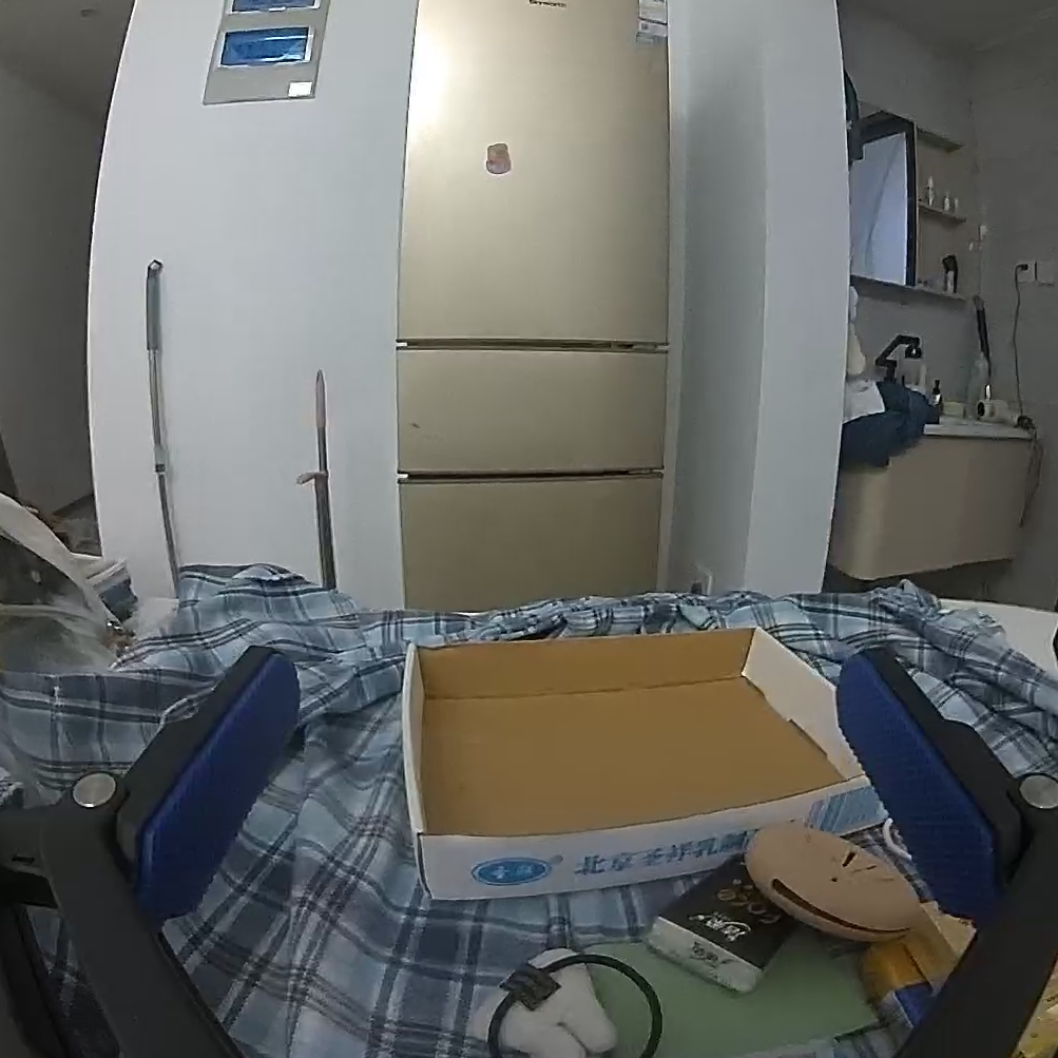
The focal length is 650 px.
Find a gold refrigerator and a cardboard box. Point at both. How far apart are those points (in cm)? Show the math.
Gold refrigerator: pixel (537, 138), depth: about 112.4 cm
Cardboard box: pixel (572, 763), depth: about 33.3 cm
Gap across the image: about 78.5 cm
Depth gap = 112.4 - 33.3 = 79.1 cm
Distance = sqrt(gap across the image^2 + depth gap^2) = sqrt(78.5^2 + 79.1^2) = 111.4 cm
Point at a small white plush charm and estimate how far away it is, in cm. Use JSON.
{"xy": [555, 1019], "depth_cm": 15.1}
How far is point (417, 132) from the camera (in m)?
1.073
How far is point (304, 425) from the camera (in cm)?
159.4
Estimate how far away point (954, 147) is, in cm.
186.0
